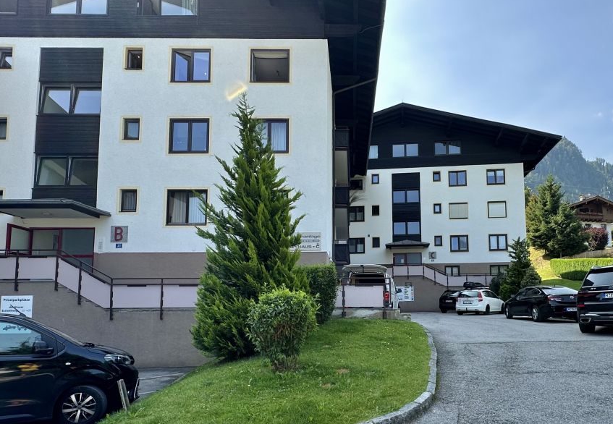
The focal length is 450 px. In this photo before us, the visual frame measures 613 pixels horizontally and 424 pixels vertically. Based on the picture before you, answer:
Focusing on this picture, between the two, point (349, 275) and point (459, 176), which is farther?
point (459, 176)

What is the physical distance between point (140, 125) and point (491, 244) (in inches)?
1097

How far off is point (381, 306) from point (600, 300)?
7025 mm

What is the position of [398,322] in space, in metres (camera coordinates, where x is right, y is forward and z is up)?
(2.85, 13.30, -3.41)

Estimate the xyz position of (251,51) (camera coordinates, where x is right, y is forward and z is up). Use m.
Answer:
(-2.20, 19.71, 6.66)

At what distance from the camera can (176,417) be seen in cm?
544

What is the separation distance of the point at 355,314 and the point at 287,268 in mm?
5835

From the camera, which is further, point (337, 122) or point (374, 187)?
point (374, 187)

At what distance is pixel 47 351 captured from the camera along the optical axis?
6.88m

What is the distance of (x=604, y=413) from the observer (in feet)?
15.6

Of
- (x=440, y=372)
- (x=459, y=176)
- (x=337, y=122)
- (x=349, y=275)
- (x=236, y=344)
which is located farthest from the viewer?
(x=459, y=176)

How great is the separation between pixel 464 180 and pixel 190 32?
2561cm

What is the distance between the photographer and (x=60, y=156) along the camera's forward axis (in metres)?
19.8

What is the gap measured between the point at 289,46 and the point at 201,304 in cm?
1303

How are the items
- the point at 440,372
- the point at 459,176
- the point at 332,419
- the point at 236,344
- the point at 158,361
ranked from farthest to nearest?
the point at 459,176
the point at 158,361
the point at 236,344
the point at 440,372
the point at 332,419

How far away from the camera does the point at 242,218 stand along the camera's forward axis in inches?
404

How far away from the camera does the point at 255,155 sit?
10598 mm

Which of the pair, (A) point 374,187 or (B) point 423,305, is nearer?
(B) point 423,305

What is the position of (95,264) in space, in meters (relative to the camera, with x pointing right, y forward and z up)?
(-8.16, 18.20, -2.12)

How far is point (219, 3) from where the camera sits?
20125mm

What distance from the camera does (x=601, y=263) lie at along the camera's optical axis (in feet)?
107

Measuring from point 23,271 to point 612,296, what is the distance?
1622 centimetres

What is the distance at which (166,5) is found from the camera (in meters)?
20.6
